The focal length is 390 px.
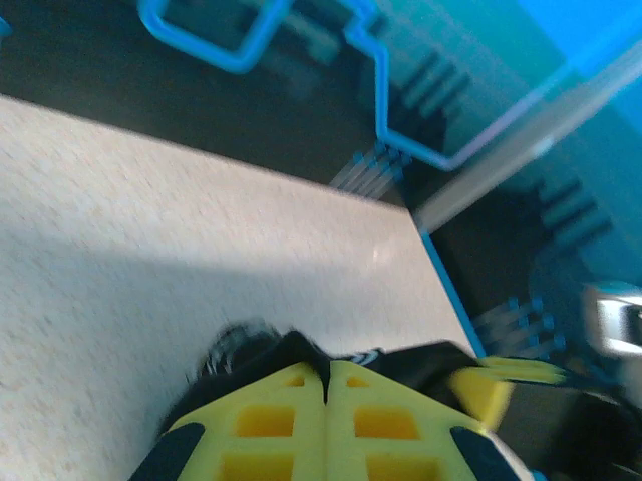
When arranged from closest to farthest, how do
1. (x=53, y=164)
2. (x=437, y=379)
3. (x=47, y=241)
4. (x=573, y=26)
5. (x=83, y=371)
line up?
(x=437, y=379) < (x=83, y=371) < (x=47, y=241) < (x=53, y=164) < (x=573, y=26)

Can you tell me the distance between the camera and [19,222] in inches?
14.41

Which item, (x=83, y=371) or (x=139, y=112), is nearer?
(x=83, y=371)

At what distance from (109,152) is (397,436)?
509mm

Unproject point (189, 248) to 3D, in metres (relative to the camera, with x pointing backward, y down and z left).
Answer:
(-0.470, 0.010, 0.159)

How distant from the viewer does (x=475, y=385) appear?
0.252 meters

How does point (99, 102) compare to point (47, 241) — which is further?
point (99, 102)

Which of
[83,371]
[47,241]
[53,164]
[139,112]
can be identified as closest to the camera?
[83,371]

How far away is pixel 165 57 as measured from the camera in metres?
0.447

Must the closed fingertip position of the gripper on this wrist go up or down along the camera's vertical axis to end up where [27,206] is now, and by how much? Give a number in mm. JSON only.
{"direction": "up", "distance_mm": 67}

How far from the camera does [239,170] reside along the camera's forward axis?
0.608 m

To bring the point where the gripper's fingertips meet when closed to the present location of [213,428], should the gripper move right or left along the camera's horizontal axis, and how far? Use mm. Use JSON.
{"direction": "left", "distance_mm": 19}

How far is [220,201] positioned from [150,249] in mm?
135

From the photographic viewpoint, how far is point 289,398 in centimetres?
7.2

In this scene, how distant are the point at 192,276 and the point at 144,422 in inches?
6.41

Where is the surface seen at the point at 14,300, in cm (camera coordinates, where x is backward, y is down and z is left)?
(-32.9, 5.1, 26.1)

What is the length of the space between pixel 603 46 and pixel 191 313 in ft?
2.422

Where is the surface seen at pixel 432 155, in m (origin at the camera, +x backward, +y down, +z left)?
(-0.739, -0.159, -0.212)

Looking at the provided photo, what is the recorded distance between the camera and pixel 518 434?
23.7 cm

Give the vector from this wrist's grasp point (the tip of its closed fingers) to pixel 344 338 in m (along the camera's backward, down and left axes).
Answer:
(-0.451, 0.103, -0.032)

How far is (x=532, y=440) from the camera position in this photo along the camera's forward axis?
23.5 centimetres

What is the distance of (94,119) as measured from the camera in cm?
48.4

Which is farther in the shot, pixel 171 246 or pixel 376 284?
pixel 376 284

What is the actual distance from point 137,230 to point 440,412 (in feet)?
1.440

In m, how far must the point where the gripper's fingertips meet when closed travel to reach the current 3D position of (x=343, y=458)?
0.038

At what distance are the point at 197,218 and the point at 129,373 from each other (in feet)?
0.697

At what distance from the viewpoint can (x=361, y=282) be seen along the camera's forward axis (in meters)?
0.639
